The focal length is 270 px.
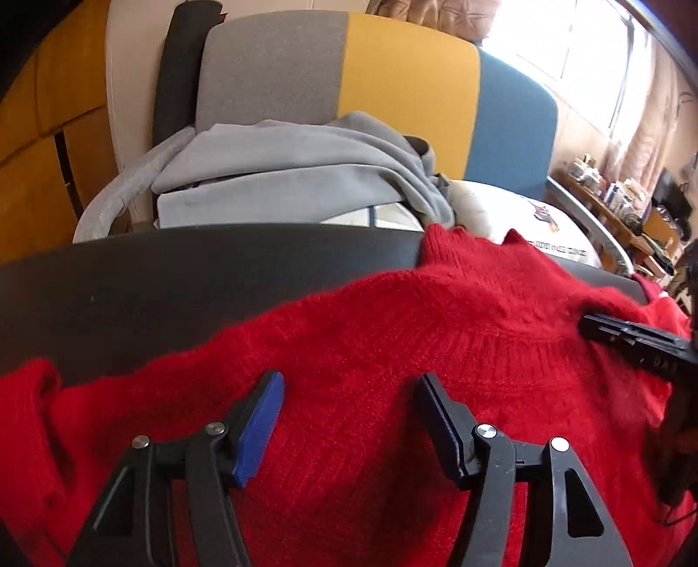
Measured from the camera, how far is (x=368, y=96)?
0.512 metres

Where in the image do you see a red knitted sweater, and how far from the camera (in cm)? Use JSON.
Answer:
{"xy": [392, 348], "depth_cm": 12.1}

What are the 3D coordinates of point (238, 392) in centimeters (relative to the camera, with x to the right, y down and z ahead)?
(-4.6, 3.8, 10.3)

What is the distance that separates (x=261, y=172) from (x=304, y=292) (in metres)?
0.332

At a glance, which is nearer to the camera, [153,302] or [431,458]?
[431,458]

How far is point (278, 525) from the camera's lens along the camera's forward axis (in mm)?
72

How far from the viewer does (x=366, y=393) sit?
107 millimetres

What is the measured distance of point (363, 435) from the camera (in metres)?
0.097

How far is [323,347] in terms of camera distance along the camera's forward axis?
4.71 inches

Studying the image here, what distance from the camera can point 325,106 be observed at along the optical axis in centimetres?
52.3

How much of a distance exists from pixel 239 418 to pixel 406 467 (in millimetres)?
66

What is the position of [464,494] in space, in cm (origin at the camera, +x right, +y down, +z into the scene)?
(4.6, 7.6, 7.9)

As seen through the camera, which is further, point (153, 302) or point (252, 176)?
point (252, 176)

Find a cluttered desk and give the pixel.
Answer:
[633,204]

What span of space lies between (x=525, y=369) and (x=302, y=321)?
0.403ft

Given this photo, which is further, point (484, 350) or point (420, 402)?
point (484, 350)

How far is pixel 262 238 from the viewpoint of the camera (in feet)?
0.656

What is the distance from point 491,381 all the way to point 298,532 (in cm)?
11.0

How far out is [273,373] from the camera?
0.335ft
